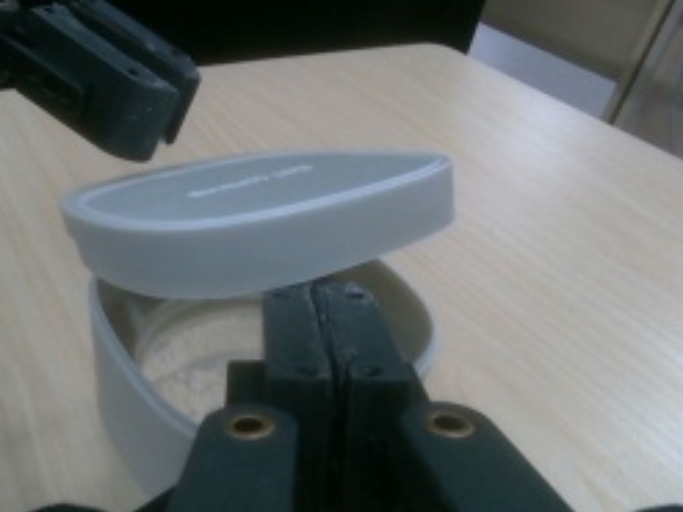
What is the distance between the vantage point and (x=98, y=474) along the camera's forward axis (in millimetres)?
204

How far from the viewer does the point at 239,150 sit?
41.1 cm

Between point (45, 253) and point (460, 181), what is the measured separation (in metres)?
0.272

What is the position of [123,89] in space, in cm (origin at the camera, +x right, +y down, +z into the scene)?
(-5.4, -4.1, 14.3)

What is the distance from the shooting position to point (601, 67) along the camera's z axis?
150.7cm

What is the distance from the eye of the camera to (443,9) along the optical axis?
1172mm

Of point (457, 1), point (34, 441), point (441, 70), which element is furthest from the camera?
point (457, 1)

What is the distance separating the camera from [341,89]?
521 millimetres

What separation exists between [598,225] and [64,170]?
0.340 metres

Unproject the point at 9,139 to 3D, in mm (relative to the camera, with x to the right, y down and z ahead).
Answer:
(-218, -77, 373)

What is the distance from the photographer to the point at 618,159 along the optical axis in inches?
19.49

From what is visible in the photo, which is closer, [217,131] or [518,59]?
[217,131]

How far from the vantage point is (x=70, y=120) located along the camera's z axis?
14.8 centimetres

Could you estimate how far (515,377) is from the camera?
0.936 ft

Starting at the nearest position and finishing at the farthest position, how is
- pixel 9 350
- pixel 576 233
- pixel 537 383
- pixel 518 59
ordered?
pixel 9 350 < pixel 537 383 < pixel 576 233 < pixel 518 59

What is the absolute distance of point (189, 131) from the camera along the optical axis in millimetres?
420

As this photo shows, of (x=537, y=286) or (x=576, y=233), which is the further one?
(x=576, y=233)

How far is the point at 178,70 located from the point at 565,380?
0.223m

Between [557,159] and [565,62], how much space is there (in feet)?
3.921

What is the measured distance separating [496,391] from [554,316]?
0.233 feet

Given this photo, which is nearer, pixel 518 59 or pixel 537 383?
pixel 537 383

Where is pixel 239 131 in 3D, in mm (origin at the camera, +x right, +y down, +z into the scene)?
(-75, -90, 432)

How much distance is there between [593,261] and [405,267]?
4.58 inches
